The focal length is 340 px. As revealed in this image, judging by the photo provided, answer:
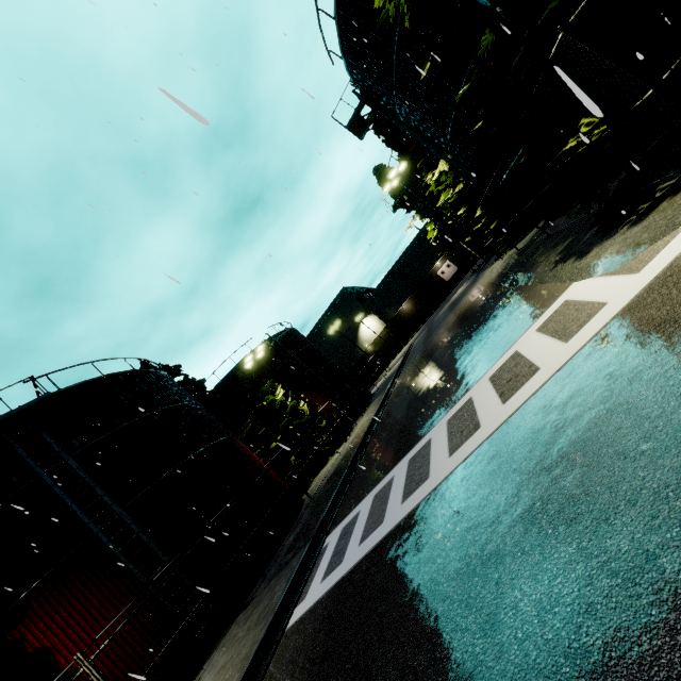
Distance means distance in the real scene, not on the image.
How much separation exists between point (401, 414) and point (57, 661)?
14.0 meters

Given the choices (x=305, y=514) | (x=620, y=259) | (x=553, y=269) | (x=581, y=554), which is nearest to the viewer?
(x=581, y=554)

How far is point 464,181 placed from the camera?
22359 millimetres

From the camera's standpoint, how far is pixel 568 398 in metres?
4.34

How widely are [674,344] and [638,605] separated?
101 inches

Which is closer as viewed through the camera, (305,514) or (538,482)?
(538,482)

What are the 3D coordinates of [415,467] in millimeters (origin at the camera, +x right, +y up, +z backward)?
(1678, -2845, -7617)

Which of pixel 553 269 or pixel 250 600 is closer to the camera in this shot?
pixel 553 269

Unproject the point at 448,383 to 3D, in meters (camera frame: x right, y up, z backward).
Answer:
(3.43, -1.37, -10.80)

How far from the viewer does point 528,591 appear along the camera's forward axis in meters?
2.81

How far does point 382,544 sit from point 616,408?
4.48 metres

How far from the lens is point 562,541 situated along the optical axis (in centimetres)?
288

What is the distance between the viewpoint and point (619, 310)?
15.9ft

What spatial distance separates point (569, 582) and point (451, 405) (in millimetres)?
6221

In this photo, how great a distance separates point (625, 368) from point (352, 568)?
5.68 metres

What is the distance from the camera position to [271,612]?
26.3 ft

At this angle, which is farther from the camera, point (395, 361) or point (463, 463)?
point (395, 361)

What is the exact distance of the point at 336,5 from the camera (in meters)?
13.4

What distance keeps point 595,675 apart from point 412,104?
60.0 feet

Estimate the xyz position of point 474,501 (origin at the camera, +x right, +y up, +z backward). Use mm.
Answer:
(1768, -2134, -4508)

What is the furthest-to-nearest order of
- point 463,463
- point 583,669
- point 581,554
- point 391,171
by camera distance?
point 391,171
point 463,463
point 581,554
point 583,669

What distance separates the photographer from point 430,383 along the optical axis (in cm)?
1357

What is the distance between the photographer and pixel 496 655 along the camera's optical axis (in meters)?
2.64
